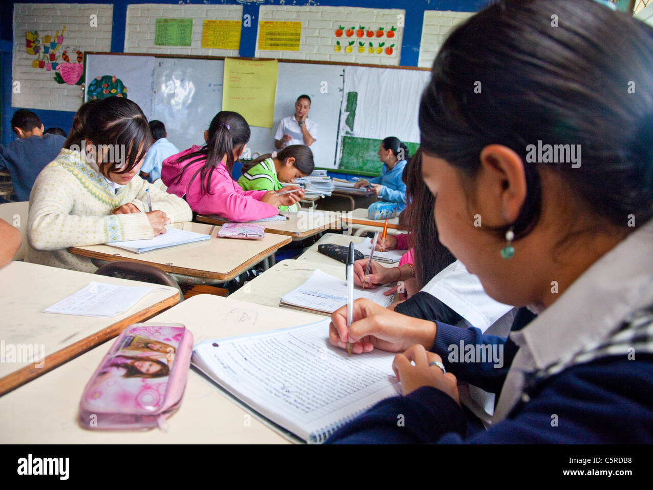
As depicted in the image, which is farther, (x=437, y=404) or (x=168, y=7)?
(x=168, y=7)

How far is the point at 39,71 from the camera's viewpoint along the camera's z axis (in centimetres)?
675

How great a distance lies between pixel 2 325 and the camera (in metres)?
0.84

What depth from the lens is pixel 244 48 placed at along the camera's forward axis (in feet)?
19.1

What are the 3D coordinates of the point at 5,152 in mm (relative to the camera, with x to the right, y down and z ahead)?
(-2902, -837, 3816)

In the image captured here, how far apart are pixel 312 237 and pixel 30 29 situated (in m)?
6.47

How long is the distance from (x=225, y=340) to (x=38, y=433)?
0.33 metres

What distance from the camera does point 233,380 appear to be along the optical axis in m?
0.69

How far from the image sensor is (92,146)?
1767 millimetres

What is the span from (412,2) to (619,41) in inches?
220

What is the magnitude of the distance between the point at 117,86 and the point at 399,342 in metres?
6.81

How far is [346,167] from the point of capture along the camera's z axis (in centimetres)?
567

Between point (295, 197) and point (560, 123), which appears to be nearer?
point (560, 123)

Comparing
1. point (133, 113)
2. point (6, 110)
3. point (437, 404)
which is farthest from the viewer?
point (6, 110)

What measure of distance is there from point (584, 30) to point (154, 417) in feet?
2.25

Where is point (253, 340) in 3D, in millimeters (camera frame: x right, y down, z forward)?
(-147, 190, 847)

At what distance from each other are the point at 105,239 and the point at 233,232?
1.77 feet

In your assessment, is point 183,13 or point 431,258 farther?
point 183,13

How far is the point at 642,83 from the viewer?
1.36 feet

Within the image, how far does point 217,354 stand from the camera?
2.52ft

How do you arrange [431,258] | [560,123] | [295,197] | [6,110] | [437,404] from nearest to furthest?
[560,123] → [437,404] → [431,258] → [295,197] → [6,110]

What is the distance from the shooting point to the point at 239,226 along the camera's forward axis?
2.09 metres

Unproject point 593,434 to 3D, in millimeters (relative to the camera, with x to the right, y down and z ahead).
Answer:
(231, 164, 367)
